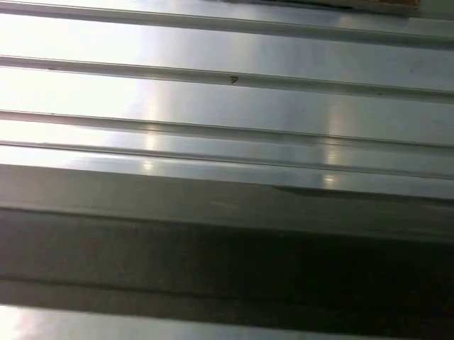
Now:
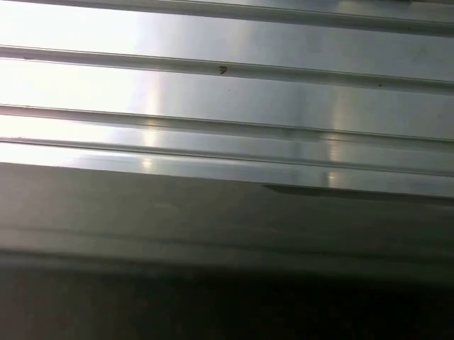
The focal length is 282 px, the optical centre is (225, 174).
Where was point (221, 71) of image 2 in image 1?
[232, 81]
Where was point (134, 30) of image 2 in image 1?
[148, 43]
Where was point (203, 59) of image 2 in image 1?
[213, 70]
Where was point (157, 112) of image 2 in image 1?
[169, 119]
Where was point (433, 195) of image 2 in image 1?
[432, 198]
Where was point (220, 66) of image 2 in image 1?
[232, 76]
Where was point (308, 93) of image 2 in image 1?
[312, 102]
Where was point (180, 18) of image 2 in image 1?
[191, 31]
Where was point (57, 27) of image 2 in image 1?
[76, 40]
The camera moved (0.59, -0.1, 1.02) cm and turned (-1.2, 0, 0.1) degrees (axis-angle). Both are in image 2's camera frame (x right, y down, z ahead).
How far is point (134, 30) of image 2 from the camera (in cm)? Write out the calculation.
Match in image 1: (148, 43)
Lens distortion: small
Without the rotation = (148, 43) rotated by (1.2, 0, -0.1) degrees = (147, 36)
Shift in x = 147 − 134 = 13 px
Pixels from centre = 147 − 225 = -78 px
Depth = (focal length × move right − pixels from centre × move ahead) ÷ shift = (282 × 0.59 − (-78) × 1.02) ÷ 13 = (166.38 − (-79.56)) ÷ 13 = 245.94 ÷ 13 = 18.9 cm
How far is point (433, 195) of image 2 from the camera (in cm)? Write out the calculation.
Match in image 1: (432, 198)
Lens distortion: small
Without the rotation = (432, 198) rotated by (1.2, 0, -0.1) degrees = (432, 192)
Shift in y = 192 − 195 = -3 px, too small to triangulate
Estimated depth ≈ 20.4 cm
